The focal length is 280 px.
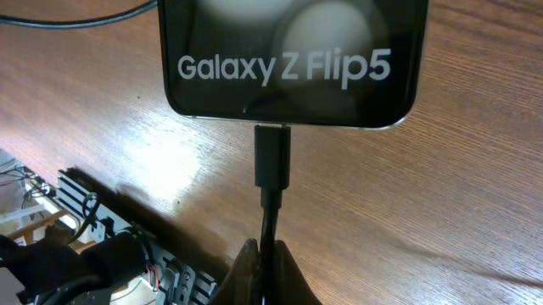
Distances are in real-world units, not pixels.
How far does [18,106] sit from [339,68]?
665 mm

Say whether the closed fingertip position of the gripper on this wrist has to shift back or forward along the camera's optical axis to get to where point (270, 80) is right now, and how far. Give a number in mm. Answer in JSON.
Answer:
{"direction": "back", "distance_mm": 22}

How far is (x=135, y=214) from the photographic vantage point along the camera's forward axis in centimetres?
41.4

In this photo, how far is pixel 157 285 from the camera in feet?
1.185

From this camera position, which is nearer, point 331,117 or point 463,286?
point 331,117

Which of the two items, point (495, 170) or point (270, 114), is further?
point (495, 170)

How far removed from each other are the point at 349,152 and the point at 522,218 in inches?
5.53

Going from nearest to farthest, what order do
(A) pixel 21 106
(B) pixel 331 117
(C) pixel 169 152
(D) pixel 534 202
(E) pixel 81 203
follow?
(B) pixel 331 117 → (D) pixel 534 202 → (C) pixel 169 152 → (E) pixel 81 203 → (A) pixel 21 106

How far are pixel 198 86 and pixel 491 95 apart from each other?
9.12 inches

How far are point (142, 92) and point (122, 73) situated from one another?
4.5 cm

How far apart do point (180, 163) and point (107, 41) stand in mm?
202

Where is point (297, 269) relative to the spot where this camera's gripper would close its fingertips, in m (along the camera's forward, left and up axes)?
(-0.024, -0.007, 0.005)

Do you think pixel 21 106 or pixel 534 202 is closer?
pixel 534 202

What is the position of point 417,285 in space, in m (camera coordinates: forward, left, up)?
(0.254, -0.138, -0.124)

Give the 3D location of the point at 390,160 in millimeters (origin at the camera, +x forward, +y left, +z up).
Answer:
(248, -110, -8)

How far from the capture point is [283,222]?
1.001 feet

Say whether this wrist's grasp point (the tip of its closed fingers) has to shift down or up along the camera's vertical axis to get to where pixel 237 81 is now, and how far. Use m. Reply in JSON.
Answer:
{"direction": "up", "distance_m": 0.054}

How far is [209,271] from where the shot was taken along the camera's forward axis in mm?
365

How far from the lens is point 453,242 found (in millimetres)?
236

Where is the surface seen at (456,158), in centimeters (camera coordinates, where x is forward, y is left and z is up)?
(22.5, -15.5, -0.6)

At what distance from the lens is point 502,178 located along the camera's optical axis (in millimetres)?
214

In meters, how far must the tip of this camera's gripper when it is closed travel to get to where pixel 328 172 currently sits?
0.189

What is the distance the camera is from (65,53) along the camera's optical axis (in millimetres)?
425

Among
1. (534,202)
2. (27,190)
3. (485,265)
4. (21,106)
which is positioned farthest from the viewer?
(27,190)

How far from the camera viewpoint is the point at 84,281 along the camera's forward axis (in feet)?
0.922

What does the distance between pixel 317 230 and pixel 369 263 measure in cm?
5.8

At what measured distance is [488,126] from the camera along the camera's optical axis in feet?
0.699
